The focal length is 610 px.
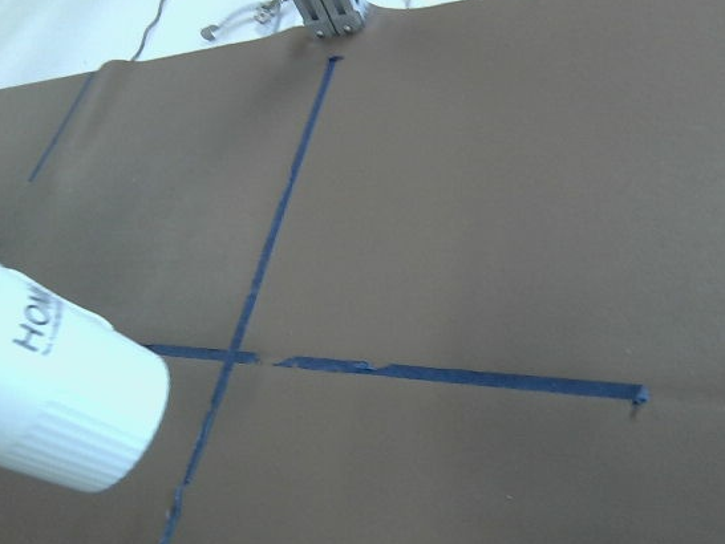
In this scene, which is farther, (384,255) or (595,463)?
(384,255)

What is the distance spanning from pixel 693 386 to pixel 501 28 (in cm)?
37.6

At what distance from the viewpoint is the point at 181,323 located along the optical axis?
0.537 meters

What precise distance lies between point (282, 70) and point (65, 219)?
0.294 meters

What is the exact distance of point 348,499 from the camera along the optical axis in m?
0.396

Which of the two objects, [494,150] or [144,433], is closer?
[144,433]

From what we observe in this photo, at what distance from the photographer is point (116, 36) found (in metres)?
1.128

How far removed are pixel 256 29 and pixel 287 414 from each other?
0.699 m

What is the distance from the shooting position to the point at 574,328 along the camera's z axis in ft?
1.316

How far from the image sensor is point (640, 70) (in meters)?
0.492

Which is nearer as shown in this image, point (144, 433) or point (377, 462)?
point (144, 433)

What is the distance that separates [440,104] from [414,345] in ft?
0.785

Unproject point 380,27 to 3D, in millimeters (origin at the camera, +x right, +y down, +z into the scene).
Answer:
(19, -258, 650)

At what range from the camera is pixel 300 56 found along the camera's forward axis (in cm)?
67.7

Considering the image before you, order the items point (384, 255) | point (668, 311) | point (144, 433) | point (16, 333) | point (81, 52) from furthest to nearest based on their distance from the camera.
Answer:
point (81, 52)
point (384, 255)
point (668, 311)
point (144, 433)
point (16, 333)

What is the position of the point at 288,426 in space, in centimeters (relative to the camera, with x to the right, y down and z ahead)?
(-5.3, 11.2, 44.2)

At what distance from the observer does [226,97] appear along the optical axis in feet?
2.266

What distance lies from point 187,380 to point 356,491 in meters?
0.181

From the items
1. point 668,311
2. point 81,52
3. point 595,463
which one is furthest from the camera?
point 81,52

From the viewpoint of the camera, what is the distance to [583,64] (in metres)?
0.518

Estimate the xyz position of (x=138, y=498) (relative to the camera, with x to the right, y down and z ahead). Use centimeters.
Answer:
(-16.8, 17.0, 45.7)

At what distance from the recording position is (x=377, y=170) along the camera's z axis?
21.44 inches

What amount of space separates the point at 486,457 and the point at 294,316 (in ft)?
0.629
